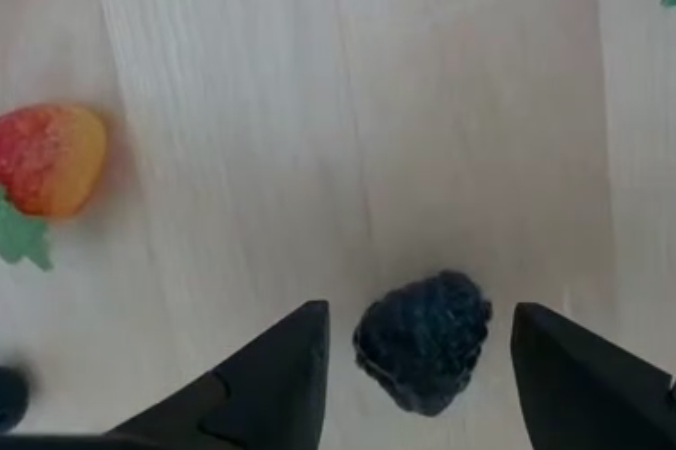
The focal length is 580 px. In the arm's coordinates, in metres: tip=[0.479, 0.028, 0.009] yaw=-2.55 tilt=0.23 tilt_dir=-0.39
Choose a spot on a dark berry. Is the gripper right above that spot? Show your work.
Dark berry: pixel (421, 342)
Going straight down, the gripper lands at: (418, 330)
Gap right in the image ~ 0.001 m
Gap up in the image ~ -0.001 m
Image right, in the arm's axes = (cos(yaw), sin(yaw)) = (cos(-2.55), sin(-2.55)) = (-0.830, -0.558)
Image up, in the arm's axes = (-sin(yaw), cos(yaw)) = (0.558, -0.830)
Move = gap right * image right + gap up * image up = 0.001 * (-0.830, -0.558) + (-0.001) * (0.558, -0.830) = (-0.001, 0.000) m
New position = tip + move = (0.479, 0.028) + (-0.001, 0.000) = (0.478, 0.028) m
Distance to move = sqrt((-0.001)**2 + 0.000**2) = 0.001 m
Lined up (within 0.02 m)? 0.001 < 0.02, so yes
